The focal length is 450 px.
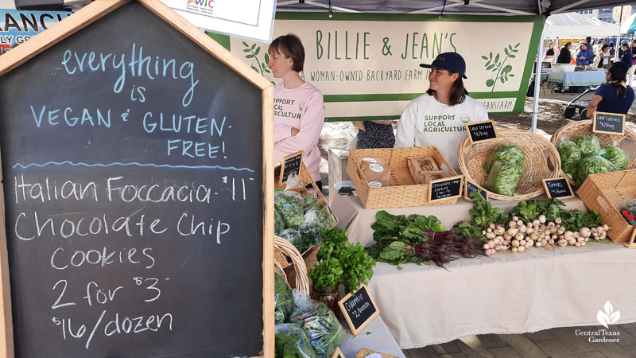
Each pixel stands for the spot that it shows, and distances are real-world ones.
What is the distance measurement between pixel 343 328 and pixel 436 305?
0.90 metres

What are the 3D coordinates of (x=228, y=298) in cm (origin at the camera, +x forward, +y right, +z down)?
(126, -25, 34)

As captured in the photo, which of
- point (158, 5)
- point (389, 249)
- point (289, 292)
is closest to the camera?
point (158, 5)

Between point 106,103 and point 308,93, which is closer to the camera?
point 106,103

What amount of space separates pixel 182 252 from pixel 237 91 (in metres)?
0.46

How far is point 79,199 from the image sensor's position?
1121mm

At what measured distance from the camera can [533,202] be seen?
2.83 metres

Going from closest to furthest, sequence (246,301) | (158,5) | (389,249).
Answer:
(158,5)
(246,301)
(389,249)

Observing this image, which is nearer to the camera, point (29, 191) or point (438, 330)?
point (29, 191)

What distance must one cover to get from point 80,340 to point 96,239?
279mm

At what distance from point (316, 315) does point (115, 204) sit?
885 mm

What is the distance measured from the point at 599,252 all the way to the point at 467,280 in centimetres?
85

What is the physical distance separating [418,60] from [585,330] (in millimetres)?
2959

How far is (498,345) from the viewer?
303 cm

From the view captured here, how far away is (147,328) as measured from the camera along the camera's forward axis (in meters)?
1.21

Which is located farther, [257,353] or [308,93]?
[308,93]

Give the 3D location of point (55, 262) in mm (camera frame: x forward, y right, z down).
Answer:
(1133, -668, 211)

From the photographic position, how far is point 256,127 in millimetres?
1198

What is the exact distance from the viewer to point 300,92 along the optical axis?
354cm

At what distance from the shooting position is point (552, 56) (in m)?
19.4

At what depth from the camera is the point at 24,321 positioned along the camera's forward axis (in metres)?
1.14

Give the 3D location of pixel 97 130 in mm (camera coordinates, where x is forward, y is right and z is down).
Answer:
(1110, -550, -122)

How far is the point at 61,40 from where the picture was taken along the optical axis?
1.06 meters
